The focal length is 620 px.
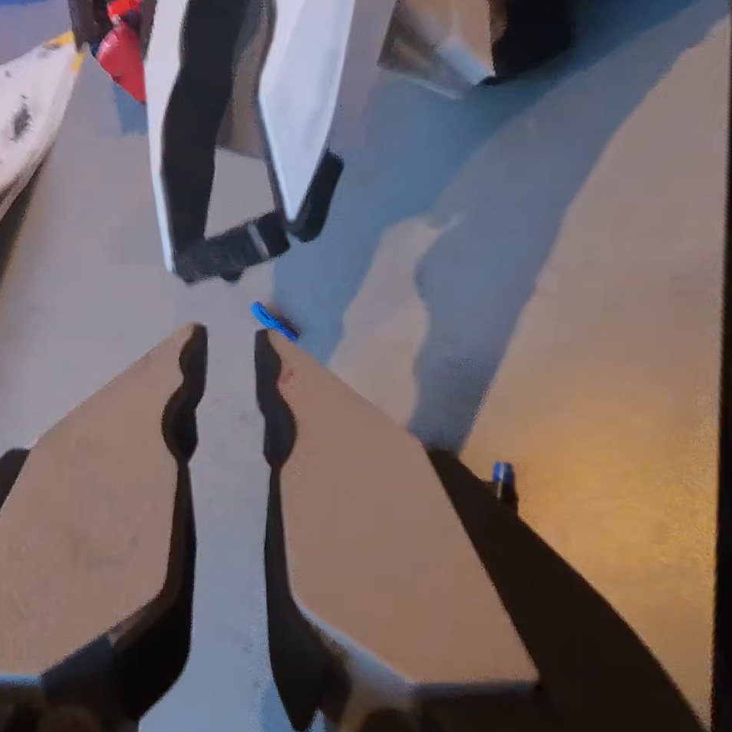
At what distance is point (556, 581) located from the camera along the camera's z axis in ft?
0.26

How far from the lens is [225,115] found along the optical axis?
6.37 inches

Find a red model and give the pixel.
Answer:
(127, 47)

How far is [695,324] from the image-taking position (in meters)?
0.18

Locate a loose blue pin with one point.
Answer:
(274, 321)

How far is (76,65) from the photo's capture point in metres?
0.39

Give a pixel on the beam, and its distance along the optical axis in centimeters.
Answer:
[230,250], 12.4 centimeters

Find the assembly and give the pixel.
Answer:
(502, 475)

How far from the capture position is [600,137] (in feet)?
0.72

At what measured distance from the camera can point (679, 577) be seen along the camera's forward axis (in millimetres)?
155
